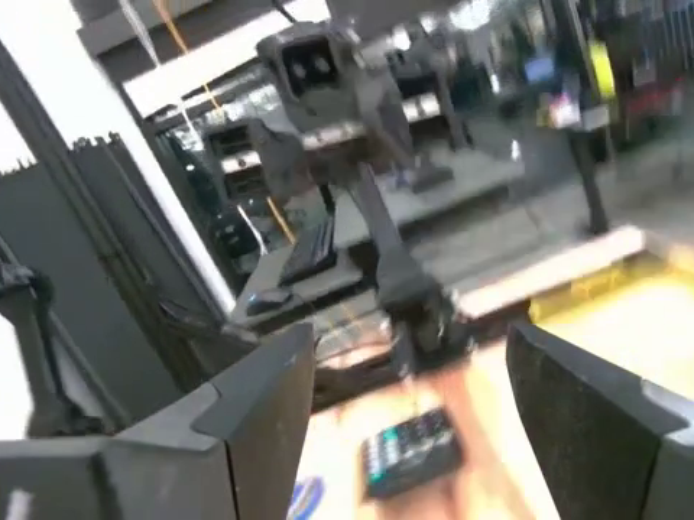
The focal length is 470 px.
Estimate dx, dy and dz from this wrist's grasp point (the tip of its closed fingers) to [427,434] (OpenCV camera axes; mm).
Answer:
(79, 187, 440)

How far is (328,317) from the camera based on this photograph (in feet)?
3.657

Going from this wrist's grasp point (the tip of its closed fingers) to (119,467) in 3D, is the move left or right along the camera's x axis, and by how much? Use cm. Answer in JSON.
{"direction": "left", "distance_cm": 3.5}

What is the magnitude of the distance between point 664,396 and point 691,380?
1.734ft

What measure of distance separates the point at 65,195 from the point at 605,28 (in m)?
2.272

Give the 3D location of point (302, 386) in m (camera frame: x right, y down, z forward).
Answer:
(-0.009, 0.025, 0.093)

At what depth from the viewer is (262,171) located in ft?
1.157

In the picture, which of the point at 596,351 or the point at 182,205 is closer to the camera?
the point at 596,351

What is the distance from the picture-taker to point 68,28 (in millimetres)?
3245

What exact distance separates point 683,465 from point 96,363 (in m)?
3.202

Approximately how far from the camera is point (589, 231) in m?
2.853

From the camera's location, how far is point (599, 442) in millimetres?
68

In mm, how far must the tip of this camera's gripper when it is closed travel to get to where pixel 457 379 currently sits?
587

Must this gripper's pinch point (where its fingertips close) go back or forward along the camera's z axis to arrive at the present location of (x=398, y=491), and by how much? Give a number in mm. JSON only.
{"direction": "forward", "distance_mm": 389}

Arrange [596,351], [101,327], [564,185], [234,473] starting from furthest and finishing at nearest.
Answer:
[564,185], [101,327], [596,351], [234,473]

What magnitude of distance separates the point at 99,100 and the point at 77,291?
4.392 feet

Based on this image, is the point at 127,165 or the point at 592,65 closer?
the point at 592,65

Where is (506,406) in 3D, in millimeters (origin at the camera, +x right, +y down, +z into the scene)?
(196, 180, 564)

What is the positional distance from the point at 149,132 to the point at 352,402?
3.452 meters

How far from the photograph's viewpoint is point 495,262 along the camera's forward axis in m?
3.028

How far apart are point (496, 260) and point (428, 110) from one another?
283.5 centimetres

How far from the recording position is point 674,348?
0.525 m

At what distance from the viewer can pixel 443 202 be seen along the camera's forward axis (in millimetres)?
1041

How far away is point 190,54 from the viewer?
3.414 meters

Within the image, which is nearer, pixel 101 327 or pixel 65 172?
pixel 65 172

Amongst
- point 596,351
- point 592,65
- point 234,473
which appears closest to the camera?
point 234,473

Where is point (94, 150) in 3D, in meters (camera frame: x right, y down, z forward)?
(-1.592, -0.691, 3.036)
